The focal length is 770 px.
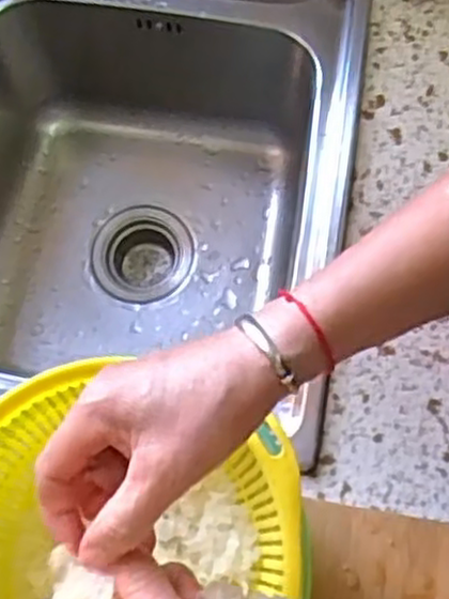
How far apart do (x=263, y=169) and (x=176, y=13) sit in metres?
0.22

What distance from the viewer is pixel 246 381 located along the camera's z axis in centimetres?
35.7

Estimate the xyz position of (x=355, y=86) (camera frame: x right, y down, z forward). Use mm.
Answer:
(117, -190, 665)

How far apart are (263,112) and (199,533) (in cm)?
46.8

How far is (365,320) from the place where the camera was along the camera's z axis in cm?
36.6

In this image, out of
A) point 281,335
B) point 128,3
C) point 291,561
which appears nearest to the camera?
point 281,335

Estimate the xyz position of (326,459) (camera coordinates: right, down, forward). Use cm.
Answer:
(7.3, 11.1, 57.7)

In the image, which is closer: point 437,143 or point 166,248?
point 437,143

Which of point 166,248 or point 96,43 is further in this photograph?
point 166,248

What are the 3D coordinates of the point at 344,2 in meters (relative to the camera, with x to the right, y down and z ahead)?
(0.116, -0.285, 0.708)

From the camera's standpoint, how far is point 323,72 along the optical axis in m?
0.68

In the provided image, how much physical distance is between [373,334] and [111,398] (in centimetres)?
12.6

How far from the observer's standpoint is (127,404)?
1.192ft

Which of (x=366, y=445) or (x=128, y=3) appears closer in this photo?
(x=366, y=445)

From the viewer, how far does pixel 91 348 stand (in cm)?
82.9

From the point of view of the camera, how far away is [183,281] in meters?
0.84

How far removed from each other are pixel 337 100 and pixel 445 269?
33.9 cm

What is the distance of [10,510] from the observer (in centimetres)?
52.5

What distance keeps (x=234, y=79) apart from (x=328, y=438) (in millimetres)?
391

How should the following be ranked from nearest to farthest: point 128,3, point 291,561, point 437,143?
point 291,561 → point 437,143 → point 128,3

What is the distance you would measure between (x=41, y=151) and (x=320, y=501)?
52.2 centimetres

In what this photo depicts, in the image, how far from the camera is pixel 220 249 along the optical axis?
0.85m

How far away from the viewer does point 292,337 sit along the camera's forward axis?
1.181 feet
